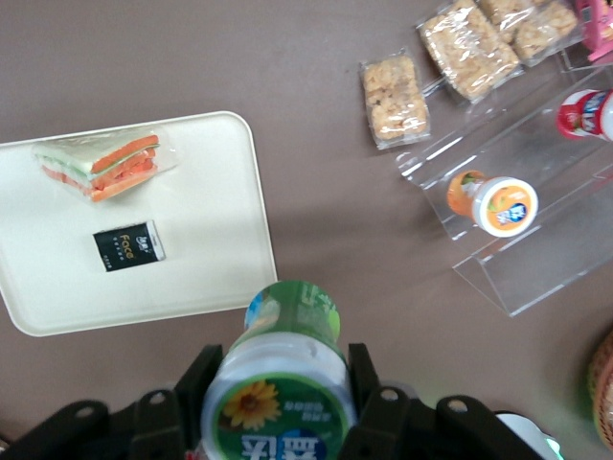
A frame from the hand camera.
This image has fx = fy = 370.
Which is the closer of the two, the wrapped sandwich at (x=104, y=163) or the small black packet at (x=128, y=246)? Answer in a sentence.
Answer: Between the wrapped sandwich at (x=104, y=163) and the small black packet at (x=128, y=246), the one more in the foreground is the wrapped sandwich.
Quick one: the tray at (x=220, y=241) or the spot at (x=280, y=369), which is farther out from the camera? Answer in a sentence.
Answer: Comparing the spot at (x=280, y=369) with the tray at (x=220, y=241), the object at greater depth is the tray.
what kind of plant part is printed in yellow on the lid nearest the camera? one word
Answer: Flower
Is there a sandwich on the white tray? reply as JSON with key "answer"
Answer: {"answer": "yes"}
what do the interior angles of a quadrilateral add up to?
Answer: 360 degrees
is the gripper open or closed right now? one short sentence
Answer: The gripper is closed around a green and white bottle.
